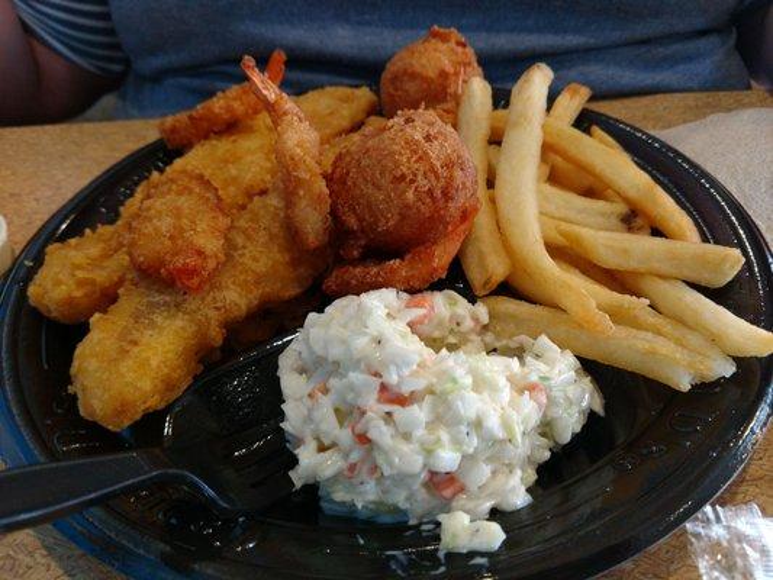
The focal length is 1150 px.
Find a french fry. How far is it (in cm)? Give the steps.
Position in the image: (527, 203)
Endpoints: (515, 84), (585, 325)
Span in the image = √((585 - 515)² + (325 - 84)²) = 251 px
Real span ≈ 8.2 cm
Depth = focal length × real span / span in the image = 1150 × 8.2 / 251 = 37.6 cm
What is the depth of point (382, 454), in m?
0.317
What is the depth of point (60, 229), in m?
0.418
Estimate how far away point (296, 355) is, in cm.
34.7
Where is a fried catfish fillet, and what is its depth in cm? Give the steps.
Position in the image: (222, 166)
Endpoints: (34, 305), (361, 87)
Span in the image = √((361 - 34)² + (305 - 87)²) = 393 px
Real span ≈ 14.4 cm
Depth = focal length × real span / span in the image = 1150 × 14.4 / 393 = 42.1 cm
